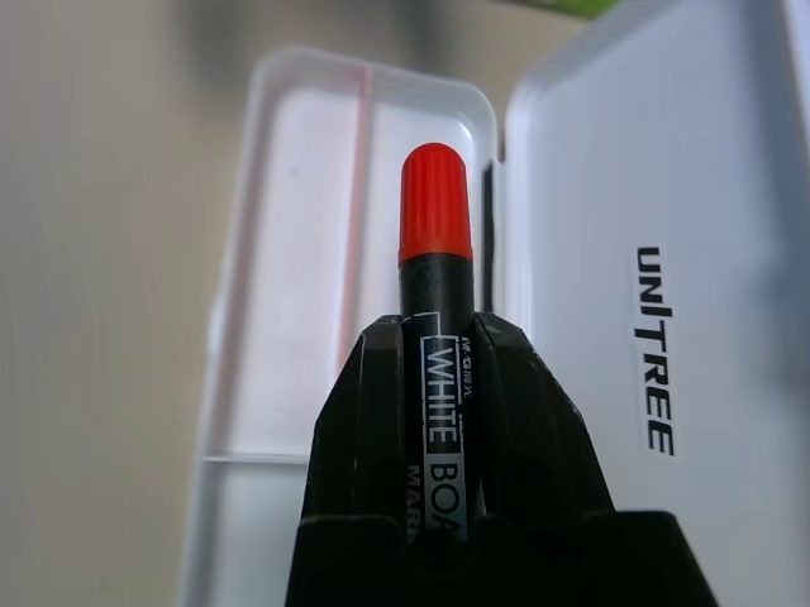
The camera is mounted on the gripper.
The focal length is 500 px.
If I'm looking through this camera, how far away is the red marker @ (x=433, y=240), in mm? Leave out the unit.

116

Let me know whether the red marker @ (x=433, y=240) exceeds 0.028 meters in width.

No

